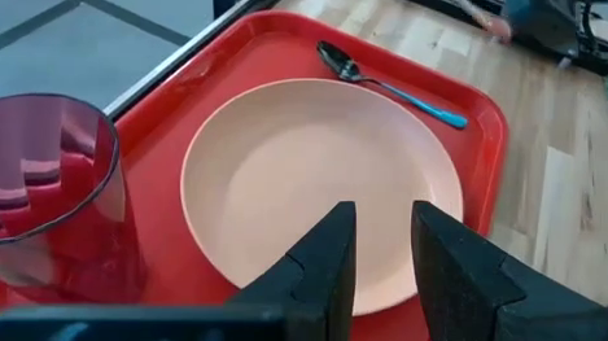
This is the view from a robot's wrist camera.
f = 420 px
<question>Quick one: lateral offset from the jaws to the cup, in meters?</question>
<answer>left: 0.142</answer>
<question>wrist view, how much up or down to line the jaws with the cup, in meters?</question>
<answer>down: 0.051</answer>
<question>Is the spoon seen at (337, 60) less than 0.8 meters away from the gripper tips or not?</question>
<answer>Yes</answer>
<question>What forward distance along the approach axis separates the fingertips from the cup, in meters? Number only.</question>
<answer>0.073</answer>
